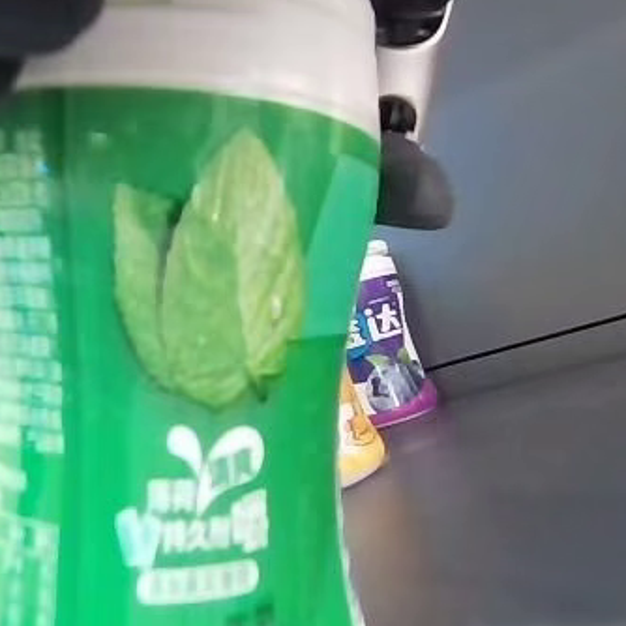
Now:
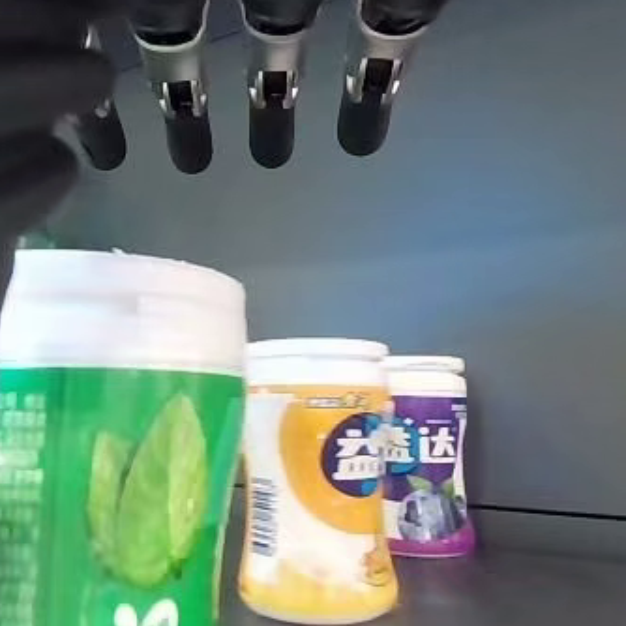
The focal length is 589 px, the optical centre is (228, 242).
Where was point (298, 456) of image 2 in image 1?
hidden
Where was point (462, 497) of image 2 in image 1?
[416, 360]
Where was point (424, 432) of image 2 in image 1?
[369, 313]
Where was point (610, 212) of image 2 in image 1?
[477, 67]
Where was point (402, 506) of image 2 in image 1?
[367, 385]
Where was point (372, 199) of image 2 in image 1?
hidden
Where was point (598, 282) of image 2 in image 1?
[483, 133]
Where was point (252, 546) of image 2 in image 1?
hidden
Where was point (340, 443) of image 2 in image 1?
hidden
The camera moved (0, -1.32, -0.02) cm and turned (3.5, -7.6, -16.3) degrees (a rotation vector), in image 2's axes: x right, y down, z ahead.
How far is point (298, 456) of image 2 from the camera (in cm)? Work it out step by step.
Match in image 1: hidden, so can't triangulate
Depth by eye: about 21.0 cm
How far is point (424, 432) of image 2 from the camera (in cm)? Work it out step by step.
Match in image 1: (369, 313)
Lens distortion: small
Without the rotation = (369, 313) rotated by (-3.5, 7.6, 16.3) degrees = (423, 403)
Shift in y = 403 - 432 = -29 px
Pixels from centre = 403 - 242 = 161 px
Depth = (focal length * move down - pixels from centre * move ahead) / shift = (589 * (-1.32) - 161 * (-0.02)) / (-29) = (-777.48 - (-3.22)) / (-29) = -774.26 / (-29) = 26.7 cm
